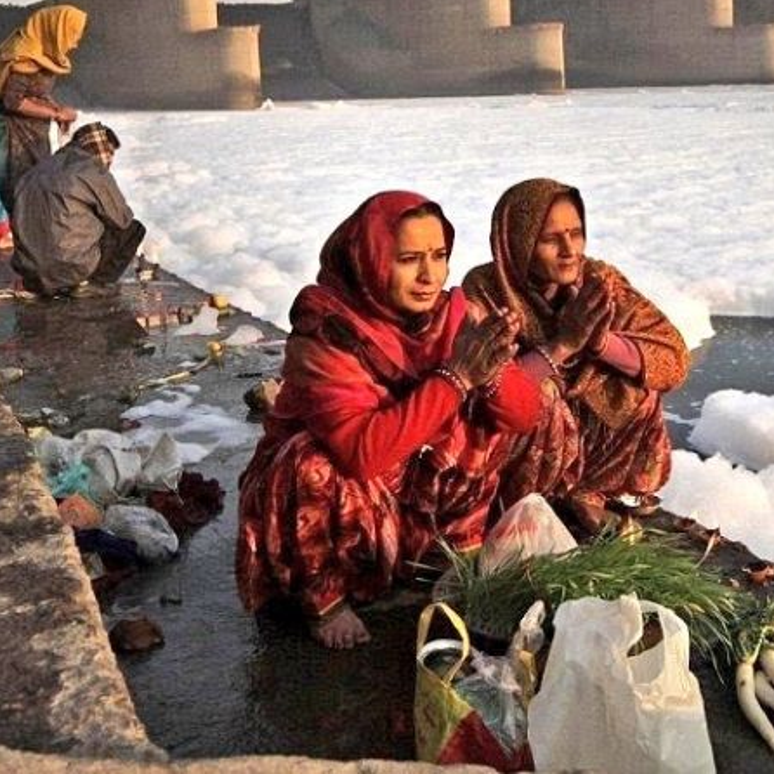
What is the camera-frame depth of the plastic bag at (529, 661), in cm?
187.2
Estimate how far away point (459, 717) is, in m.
1.71
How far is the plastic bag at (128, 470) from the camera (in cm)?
322.9
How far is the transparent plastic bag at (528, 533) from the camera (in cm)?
223.0
